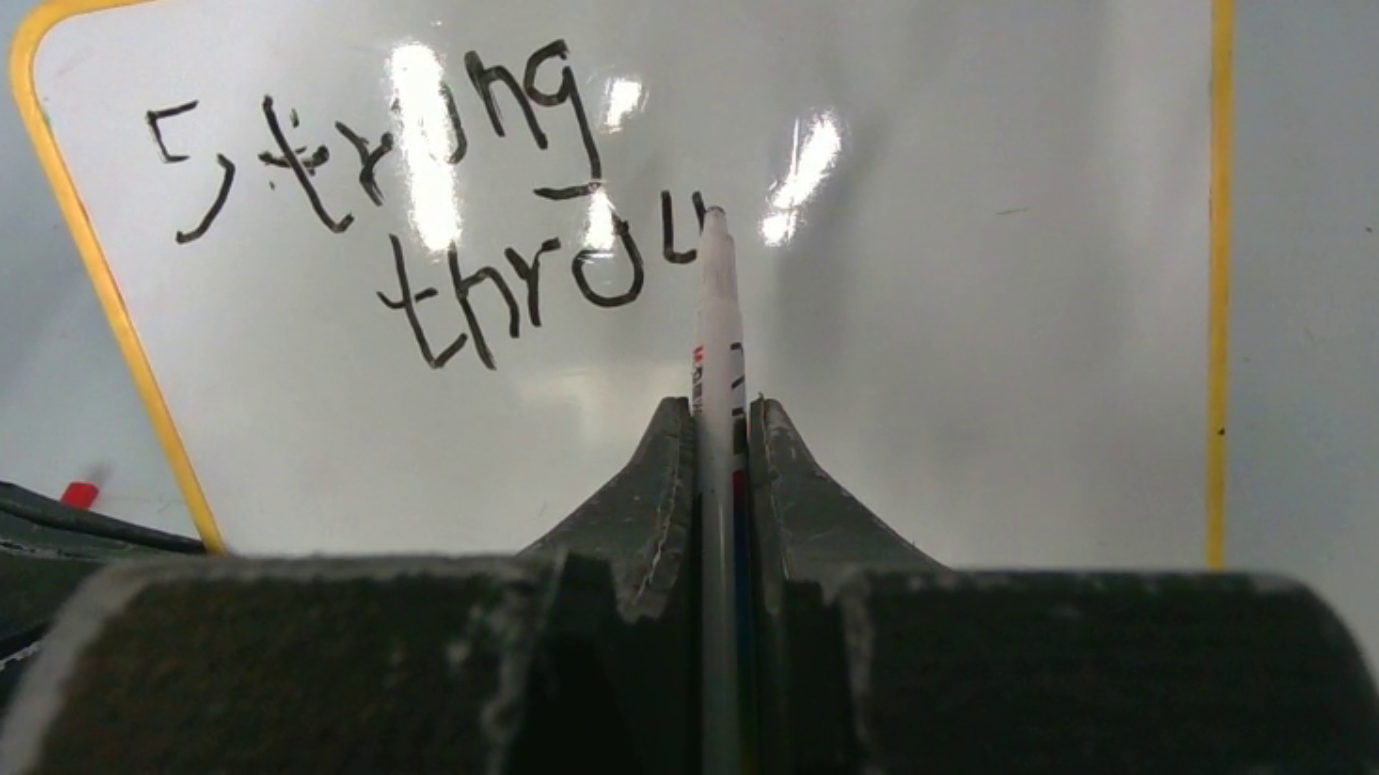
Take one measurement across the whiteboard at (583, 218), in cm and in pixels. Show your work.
Real size ~ 34.7 cm
Endpoints: (68, 218), (1206, 218)
Apparent size = 1206 - 68 = 1138 px
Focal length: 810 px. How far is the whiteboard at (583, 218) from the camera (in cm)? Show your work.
Depth = focal length * real size / apparent size = 810 * 34.7 / 1138 = 24.7 cm
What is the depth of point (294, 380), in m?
0.26
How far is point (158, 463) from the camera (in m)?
0.40
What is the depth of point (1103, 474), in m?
0.27
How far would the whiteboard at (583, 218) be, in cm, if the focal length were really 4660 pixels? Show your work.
Depth = focal length * real size / apparent size = 4660 * 34.7 / 1138 = 142.1 cm
